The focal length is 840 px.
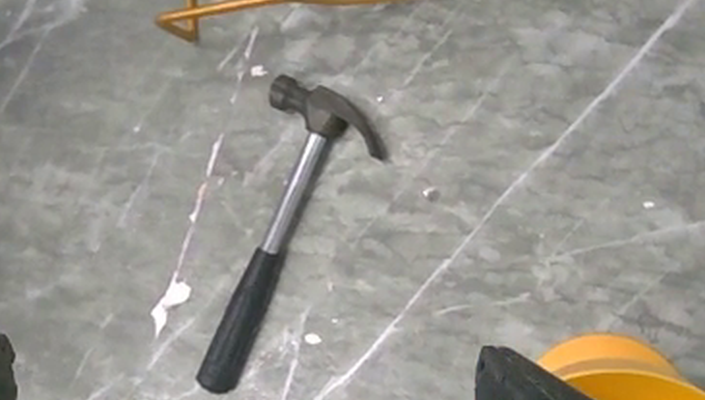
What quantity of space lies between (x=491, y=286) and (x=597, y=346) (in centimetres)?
5.5

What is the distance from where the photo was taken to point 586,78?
15.86 inches

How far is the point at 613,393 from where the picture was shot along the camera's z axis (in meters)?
0.244

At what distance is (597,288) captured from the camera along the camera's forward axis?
39.6 centimetres

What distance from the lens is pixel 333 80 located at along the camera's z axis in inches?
17.05

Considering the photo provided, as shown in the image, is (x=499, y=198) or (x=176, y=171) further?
(x=176, y=171)

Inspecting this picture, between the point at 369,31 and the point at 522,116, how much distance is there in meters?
0.087

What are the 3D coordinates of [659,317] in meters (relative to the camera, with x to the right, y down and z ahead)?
(0.137, 0.054, 0.389)

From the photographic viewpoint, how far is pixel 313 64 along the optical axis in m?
0.436

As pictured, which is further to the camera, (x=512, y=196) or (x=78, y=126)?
(x=78, y=126)

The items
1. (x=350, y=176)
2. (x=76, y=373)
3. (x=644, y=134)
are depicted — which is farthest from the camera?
(x=76, y=373)

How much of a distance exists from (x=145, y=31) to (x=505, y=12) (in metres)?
0.192

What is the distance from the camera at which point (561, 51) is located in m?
0.406

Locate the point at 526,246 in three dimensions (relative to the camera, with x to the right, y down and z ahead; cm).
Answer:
(8.1, 2.3, 40.5)

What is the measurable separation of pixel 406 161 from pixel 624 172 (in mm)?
101

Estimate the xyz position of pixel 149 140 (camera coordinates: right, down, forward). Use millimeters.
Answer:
(-113, -33, 458)

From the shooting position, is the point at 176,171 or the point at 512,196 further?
the point at 176,171

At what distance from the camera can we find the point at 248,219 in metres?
0.441

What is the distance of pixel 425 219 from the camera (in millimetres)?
418

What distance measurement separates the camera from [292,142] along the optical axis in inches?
17.22

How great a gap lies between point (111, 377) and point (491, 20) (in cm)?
27.7

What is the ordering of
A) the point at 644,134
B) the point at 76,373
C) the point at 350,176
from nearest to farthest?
1. the point at 644,134
2. the point at 350,176
3. the point at 76,373

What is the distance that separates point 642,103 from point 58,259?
0.318m
